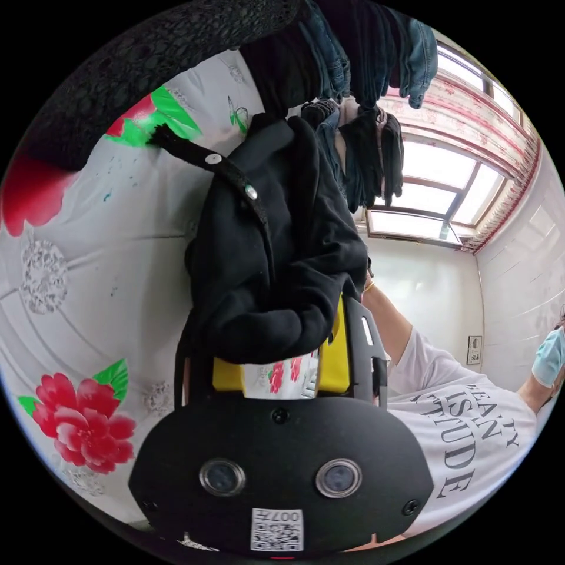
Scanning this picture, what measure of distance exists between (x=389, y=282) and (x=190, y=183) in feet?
10.136

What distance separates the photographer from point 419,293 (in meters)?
2.228

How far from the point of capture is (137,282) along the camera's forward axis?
9.1 cm

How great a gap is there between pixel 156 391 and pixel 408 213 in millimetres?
3519

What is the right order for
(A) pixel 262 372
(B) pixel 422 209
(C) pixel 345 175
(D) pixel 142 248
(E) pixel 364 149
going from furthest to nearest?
(B) pixel 422 209 > (C) pixel 345 175 > (E) pixel 364 149 > (A) pixel 262 372 > (D) pixel 142 248

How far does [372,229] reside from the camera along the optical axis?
8.030ft

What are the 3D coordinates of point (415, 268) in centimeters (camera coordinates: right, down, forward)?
(229.5, -31.4, 232.3)

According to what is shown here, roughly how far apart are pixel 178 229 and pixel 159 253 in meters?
0.027

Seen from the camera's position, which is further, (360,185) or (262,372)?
(360,185)

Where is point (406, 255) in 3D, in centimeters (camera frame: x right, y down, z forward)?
(220.0, -56.4, 244.1)

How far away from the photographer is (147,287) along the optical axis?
0.099m

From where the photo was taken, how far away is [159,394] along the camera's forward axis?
0.100 metres

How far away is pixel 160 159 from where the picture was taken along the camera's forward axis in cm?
8.6

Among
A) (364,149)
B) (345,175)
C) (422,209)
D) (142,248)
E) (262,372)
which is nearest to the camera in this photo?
(142,248)

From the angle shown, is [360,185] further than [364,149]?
Yes

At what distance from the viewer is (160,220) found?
0.336 feet

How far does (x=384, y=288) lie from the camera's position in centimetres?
251.9

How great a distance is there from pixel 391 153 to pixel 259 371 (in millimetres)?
762

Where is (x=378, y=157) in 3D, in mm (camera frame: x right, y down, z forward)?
(349, -474, 436)

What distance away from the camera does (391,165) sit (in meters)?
0.444

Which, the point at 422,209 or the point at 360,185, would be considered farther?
the point at 422,209

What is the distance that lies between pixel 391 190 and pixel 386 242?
101.53 inches

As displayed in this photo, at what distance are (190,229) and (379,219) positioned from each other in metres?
3.213
